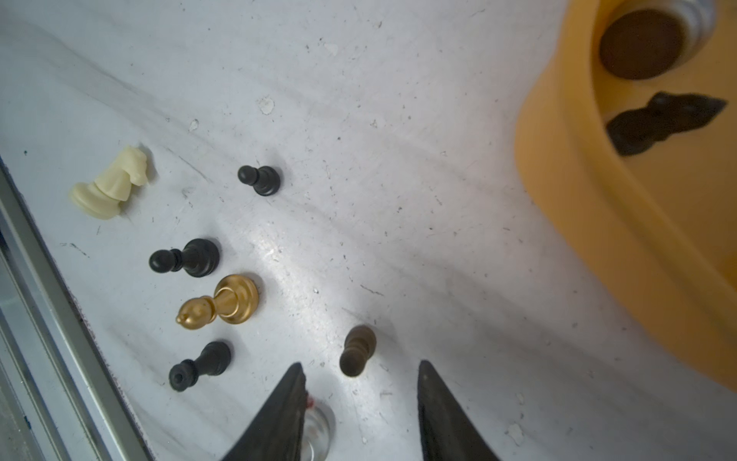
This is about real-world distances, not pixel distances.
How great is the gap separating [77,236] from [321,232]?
170mm

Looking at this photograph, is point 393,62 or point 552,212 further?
point 393,62

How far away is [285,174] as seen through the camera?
0.145 meters

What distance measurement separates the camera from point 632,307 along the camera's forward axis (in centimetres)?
10.4

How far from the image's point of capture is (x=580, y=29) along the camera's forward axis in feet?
0.198

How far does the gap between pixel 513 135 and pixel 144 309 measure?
0.227m

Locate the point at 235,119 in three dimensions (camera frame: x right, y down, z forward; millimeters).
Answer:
(-72, -60, 152)

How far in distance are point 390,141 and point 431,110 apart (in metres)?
0.025

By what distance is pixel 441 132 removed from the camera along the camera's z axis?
0.130 meters

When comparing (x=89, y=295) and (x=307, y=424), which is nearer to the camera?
(x=307, y=424)

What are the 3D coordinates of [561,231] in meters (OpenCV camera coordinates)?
(0.089, 0.001, 0.113)

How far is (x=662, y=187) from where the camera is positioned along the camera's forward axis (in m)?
0.109

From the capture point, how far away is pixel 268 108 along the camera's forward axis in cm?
14.8

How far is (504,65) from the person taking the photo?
0.125m

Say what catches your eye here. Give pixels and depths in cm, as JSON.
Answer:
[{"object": "dull brass pawn", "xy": [356, 352], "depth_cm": 11.3}]

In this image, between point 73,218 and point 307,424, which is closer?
point 307,424

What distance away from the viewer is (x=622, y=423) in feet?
0.368

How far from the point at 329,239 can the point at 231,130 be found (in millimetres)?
85
